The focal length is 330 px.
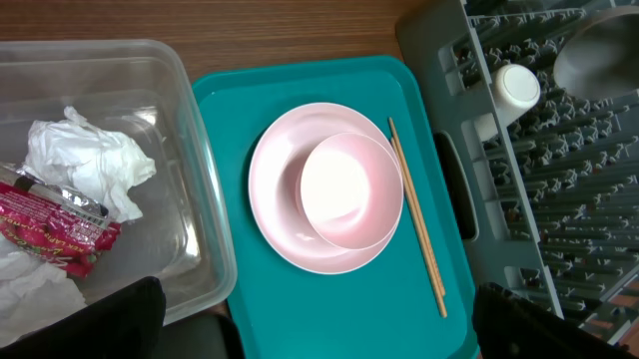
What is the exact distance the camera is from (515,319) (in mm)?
76

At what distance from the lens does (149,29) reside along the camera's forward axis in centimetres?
32.0

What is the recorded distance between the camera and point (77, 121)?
25.0 centimetres

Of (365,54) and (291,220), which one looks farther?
(365,54)

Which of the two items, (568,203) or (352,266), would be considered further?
(568,203)

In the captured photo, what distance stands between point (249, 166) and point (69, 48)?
6.88 inches

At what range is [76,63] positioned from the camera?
21.0 cm

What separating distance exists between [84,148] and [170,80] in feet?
0.287

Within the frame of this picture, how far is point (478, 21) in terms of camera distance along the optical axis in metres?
0.420

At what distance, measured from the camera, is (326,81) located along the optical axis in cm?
39.1

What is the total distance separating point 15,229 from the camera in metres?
0.218

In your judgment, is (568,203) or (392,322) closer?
(392,322)

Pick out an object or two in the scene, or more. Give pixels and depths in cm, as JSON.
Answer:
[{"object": "pink plate", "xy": [275, 199], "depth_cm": 33.8}, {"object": "red wrapper", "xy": [50, 234], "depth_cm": 22.6}, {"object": "pink bowl", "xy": [348, 189], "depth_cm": 37.5}]

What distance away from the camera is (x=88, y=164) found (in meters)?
0.251

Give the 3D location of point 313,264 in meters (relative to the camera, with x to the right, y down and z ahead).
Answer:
(-0.008, 0.088, 0.337)

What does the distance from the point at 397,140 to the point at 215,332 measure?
30.0 cm

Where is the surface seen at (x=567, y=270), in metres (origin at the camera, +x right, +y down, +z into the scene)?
(0.370, 0.136, 0.480)

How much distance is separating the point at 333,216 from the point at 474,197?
7.50 inches
